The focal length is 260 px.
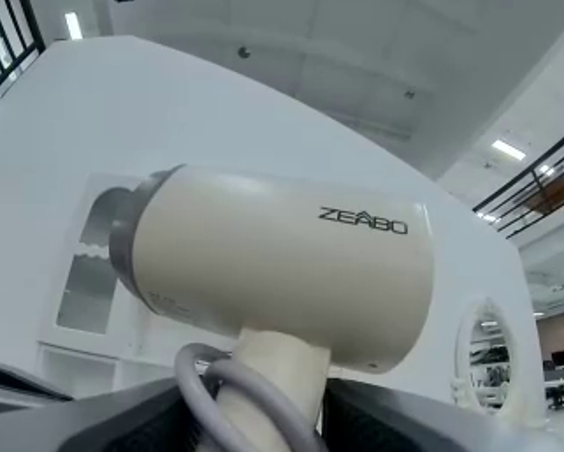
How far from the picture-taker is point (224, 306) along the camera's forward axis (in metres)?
0.083

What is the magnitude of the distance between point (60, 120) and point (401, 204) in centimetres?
181.6

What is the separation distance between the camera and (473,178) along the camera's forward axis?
193.47 inches

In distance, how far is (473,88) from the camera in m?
3.847

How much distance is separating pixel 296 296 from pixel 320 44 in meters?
5.081

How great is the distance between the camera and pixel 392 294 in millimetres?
73

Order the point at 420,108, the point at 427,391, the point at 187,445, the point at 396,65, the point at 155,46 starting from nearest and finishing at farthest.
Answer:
the point at 187,445, the point at 427,391, the point at 155,46, the point at 396,65, the point at 420,108

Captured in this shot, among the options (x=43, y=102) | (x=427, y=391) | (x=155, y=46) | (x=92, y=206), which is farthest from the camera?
(x=155, y=46)

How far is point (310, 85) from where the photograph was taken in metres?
4.688

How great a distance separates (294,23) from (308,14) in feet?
0.854

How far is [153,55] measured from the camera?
1.774 metres

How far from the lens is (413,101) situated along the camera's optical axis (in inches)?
188.43

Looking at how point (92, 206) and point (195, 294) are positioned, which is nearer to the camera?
point (195, 294)

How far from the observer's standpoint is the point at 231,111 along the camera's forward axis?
1.596 m

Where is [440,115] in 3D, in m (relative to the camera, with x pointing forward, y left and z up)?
(4.638, -3.051, 2.200)

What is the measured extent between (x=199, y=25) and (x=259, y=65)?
1206mm

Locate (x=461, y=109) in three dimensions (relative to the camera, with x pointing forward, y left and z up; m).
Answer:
(4.166, -3.204, 2.147)

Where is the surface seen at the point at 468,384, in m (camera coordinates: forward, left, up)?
(1.032, -0.943, -0.761)

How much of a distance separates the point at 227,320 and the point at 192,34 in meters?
5.175

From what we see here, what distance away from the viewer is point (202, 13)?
3624 mm

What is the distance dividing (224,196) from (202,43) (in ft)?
16.791

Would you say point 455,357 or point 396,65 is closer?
point 455,357

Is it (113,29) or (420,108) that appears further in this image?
(420,108)
